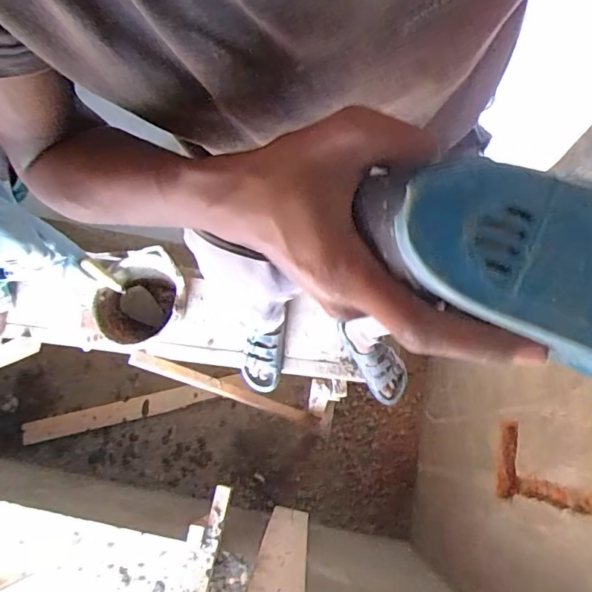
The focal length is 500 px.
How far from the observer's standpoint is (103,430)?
2.285m

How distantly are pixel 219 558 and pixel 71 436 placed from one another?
48.78 inches

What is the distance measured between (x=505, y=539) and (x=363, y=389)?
1.125 meters

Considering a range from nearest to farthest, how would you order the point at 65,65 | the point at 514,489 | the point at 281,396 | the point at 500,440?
the point at 65,65 → the point at 514,489 → the point at 500,440 → the point at 281,396

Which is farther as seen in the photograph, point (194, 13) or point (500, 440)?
point (500, 440)

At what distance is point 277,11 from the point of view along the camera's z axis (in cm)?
25.7

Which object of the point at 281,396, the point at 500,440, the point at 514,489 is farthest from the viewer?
the point at 281,396

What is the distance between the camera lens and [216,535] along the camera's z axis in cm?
131.4

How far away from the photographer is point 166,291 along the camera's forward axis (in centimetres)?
143.4

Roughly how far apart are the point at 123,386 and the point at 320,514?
1110mm

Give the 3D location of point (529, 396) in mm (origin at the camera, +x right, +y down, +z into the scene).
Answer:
(606, 259, 1293)

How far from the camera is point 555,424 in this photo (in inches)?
44.48

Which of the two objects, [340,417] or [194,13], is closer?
[194,13]

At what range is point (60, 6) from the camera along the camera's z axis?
250 millimetres

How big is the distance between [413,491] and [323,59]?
2.186m

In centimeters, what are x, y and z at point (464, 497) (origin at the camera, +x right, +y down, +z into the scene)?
(53.1, 63.6, 157.3)

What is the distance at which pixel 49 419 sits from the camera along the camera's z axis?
228.3cm

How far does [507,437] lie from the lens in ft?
4.539

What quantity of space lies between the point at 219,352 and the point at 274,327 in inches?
7.60

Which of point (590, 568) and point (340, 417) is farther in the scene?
point (340, 417)

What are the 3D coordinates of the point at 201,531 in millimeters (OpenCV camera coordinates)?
(-239, 599, 1271)

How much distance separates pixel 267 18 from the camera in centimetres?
26.0

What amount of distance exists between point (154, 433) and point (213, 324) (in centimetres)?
112.8
